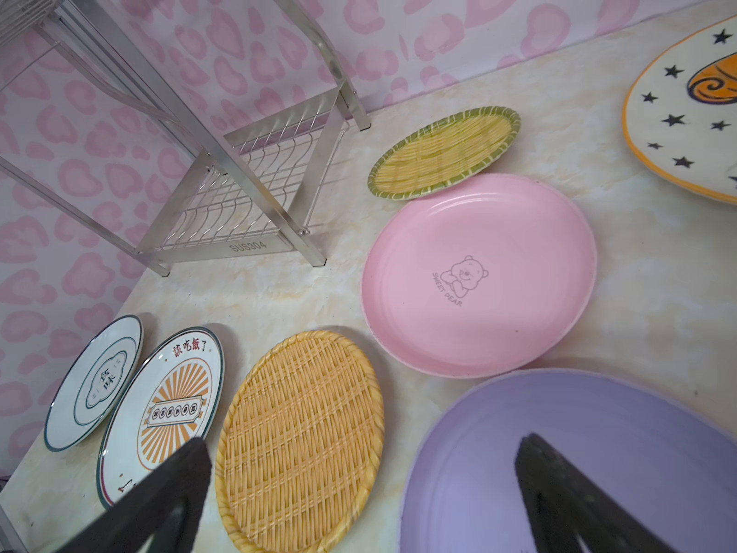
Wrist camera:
* **real distance the spot at (494,344) to the spot at (325,54) (inches):** 17
* **real distance the spot at (427,223) to the spot at (716,278) (inches):** 9
* **real distance the spot at (121,178) to the spot at (153,353) (inches):** 19
* **the spot at (427,223) distance to camera (inches):** 14
* **sensor-to-spot at (121,178) distance (inches):** 27
* **the spot at (716,278) depth (inches):** 9
* **the spot at (325,54) observed depth (inches):** 17
